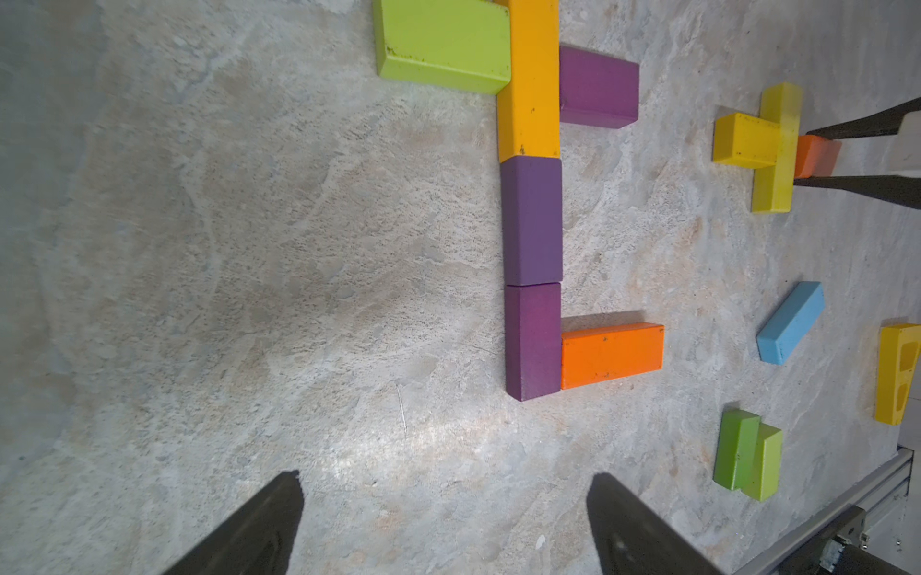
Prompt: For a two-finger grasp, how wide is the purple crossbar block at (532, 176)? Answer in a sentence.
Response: A grasp on the purple crossbar block at (532, 176) requires a jaw opening of about 3.1 centimeters.

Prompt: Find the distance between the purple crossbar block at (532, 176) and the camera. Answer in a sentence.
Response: The distance from the camera to the purple crossbar block at (532, 176) is 15.9 centimeters.

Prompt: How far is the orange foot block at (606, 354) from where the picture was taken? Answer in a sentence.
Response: The camera's distance to the orange foot block at (606, 354) comes out to 19.2 centimeters.

